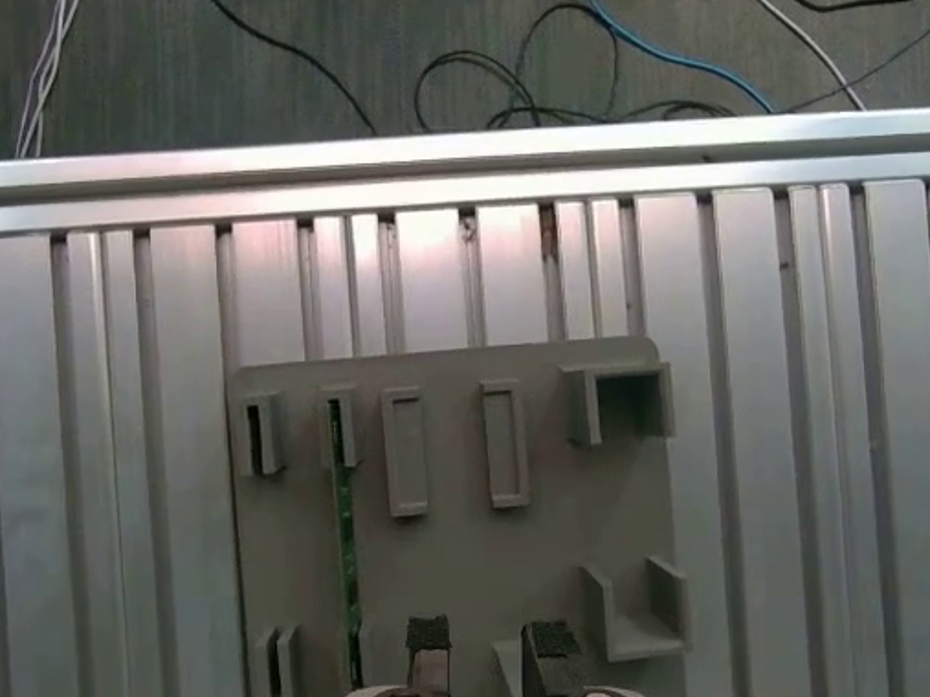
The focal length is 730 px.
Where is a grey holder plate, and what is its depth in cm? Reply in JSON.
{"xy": [463, 453], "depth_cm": 34.6}
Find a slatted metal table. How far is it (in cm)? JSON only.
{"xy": [43, 474], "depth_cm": 34.5}
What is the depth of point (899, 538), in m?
0.360
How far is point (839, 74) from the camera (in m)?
1.243
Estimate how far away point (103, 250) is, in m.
0.352
